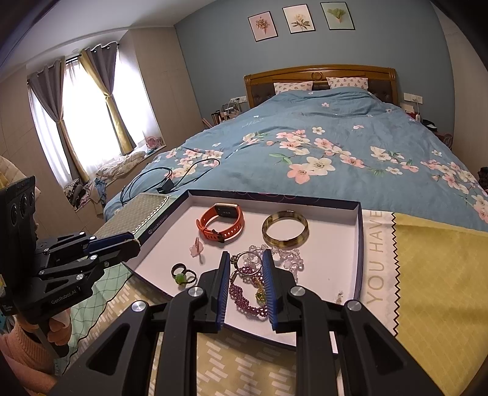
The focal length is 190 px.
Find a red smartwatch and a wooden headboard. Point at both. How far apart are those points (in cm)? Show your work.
Red smartwatch: pixel (231, 210), depth: about 28.1 cm
Wooden headboard: pixel (377, 76), depth: about 116.4 cm
Gap across the image: about 194.0 cm
Depth gap = 116.4 - 28.1 = 88.3 cm
Total distance = sqrt(gap across the image^2 + depth gap^2) = sqrt(194.0^2 + 88.3^2) = 213.1 cm
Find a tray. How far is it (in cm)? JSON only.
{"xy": [331, 253], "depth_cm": 20.0}
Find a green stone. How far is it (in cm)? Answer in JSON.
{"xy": [180, 278], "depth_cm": 21.0}
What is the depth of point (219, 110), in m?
2.464
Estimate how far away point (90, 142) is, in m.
1.640
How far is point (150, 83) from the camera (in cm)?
179.9
